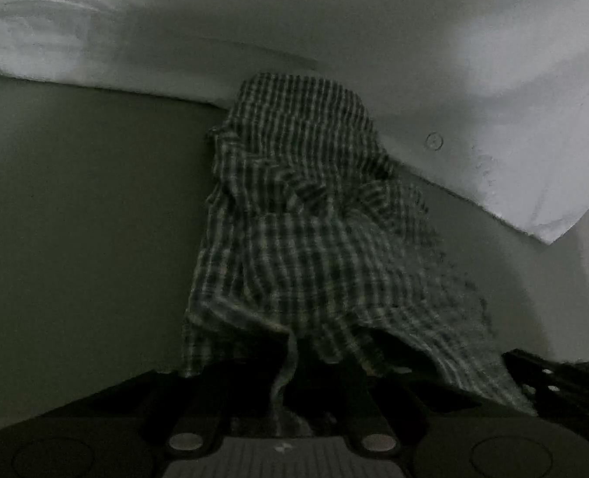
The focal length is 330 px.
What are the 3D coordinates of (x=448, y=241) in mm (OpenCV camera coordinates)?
(177, 0, 358)

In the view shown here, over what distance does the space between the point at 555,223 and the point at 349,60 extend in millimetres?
504

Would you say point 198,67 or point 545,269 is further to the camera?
point 545,269

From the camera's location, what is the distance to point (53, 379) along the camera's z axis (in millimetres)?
125

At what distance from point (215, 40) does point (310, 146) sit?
0.15 m

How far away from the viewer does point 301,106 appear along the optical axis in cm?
31.4

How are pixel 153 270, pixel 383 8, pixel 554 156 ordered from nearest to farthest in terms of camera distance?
pixel 153 270 < pixel 383 8 < pixel 554 156

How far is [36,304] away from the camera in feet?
0.48

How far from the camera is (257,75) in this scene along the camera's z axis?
0.32 meters

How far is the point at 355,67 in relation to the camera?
12.83 inches

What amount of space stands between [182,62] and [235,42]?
0.06 metres

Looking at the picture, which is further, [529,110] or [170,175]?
[529,110]

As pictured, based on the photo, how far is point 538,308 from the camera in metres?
0.36

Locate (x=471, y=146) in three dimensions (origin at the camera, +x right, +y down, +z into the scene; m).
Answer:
(0.242, -0.131, 0.400)

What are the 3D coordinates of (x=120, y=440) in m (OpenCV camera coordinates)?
(-0.037, 0.042, 0.054)

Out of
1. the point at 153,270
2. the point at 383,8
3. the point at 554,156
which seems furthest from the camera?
the point at 554,156

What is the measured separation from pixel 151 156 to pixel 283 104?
13.6 centimetres

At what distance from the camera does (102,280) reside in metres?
0.17

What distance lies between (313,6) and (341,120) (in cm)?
12.5

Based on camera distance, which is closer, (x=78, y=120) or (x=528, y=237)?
(x=78, y=120)

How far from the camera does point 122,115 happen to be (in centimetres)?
28.4

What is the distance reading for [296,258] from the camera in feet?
0.59

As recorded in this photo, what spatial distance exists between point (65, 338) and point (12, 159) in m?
0.17
